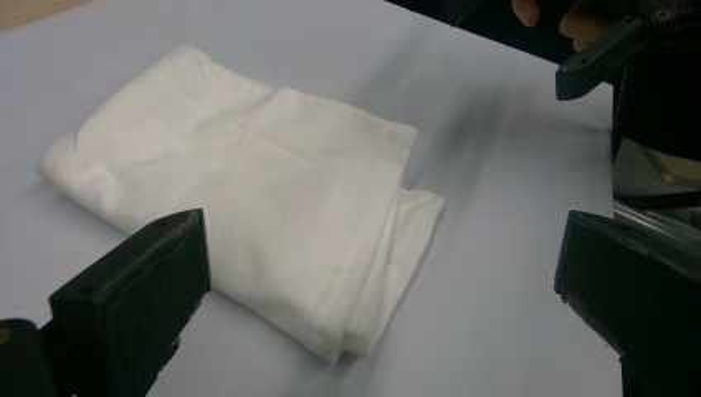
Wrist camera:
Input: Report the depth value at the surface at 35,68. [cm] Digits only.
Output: 27.3
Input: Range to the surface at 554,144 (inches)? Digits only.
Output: 12.6
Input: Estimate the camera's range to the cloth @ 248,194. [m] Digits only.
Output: 0.204
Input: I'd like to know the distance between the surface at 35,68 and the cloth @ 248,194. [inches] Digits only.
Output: 8.6
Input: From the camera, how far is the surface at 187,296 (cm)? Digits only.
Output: 7.9
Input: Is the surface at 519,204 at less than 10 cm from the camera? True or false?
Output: false
